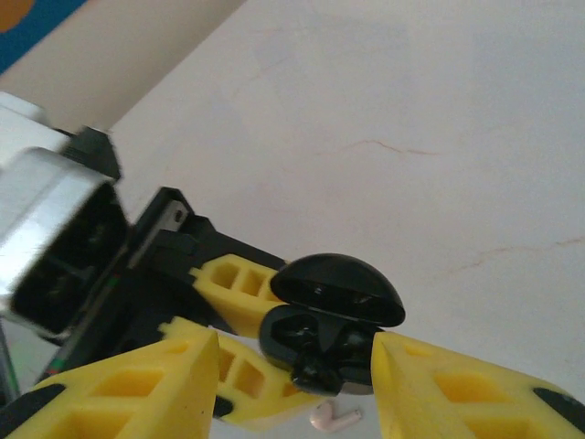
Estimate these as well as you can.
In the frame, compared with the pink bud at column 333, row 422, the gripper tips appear higher.
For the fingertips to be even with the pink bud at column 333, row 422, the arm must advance 8.0 centimetres.
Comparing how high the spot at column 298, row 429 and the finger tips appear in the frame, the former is lower.
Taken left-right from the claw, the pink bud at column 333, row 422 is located 2.6 centimetres right.
